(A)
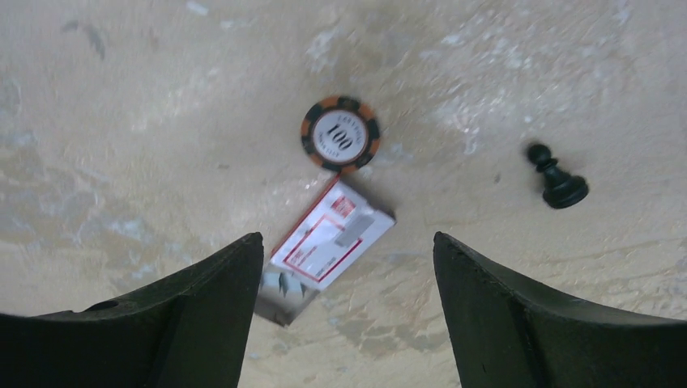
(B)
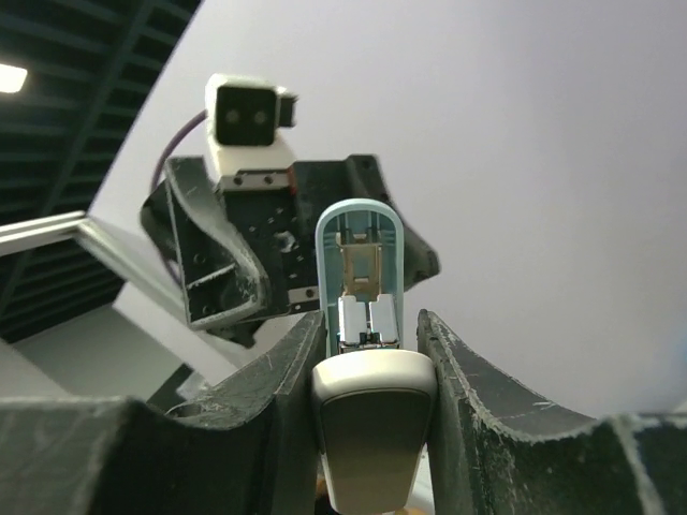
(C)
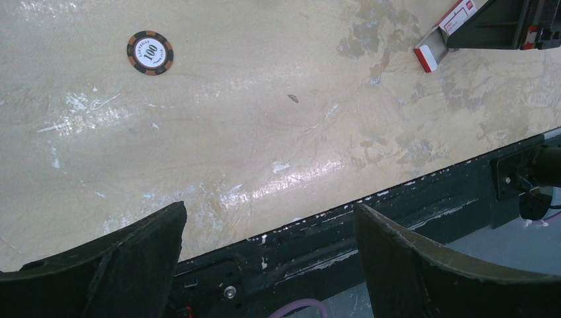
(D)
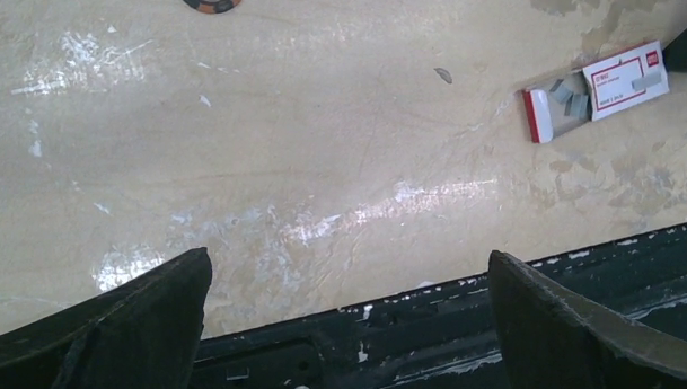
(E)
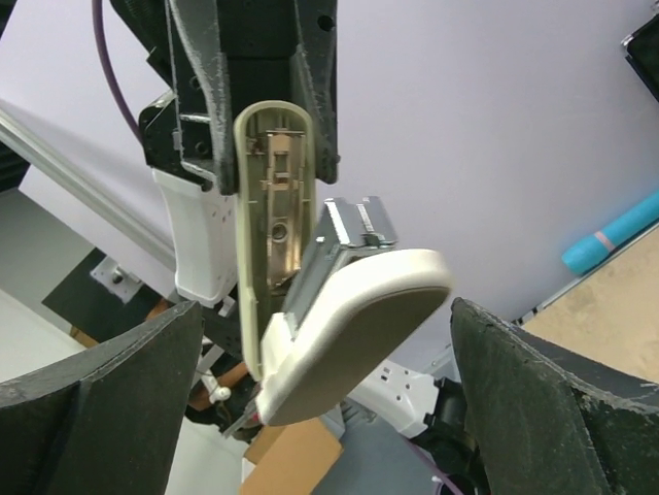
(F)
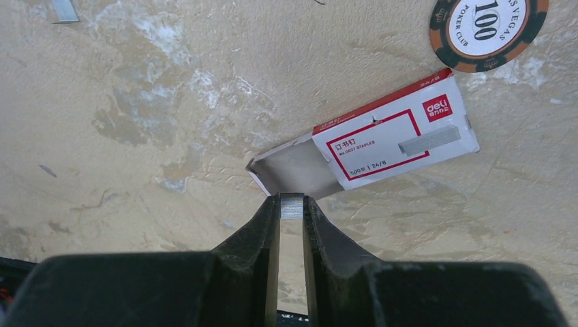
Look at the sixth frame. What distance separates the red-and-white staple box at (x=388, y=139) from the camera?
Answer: 5.6 inches
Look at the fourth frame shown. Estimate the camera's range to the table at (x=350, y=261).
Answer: 12.5 inches
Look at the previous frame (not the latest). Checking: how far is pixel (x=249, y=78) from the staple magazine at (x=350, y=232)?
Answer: 4.3 inches
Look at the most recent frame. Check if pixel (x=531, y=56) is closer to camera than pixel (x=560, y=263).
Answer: yes
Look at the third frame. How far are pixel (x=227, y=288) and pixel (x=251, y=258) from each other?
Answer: 1.6 inches
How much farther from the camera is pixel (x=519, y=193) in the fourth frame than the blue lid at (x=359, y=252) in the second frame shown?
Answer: 7.6 inches
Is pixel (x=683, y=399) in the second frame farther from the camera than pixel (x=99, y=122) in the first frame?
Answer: yes
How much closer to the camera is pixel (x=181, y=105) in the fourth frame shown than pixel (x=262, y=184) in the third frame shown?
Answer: 1.7 inches
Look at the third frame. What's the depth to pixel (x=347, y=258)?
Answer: 14.3 inches
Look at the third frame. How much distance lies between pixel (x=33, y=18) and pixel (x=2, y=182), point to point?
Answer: 5.5 inches
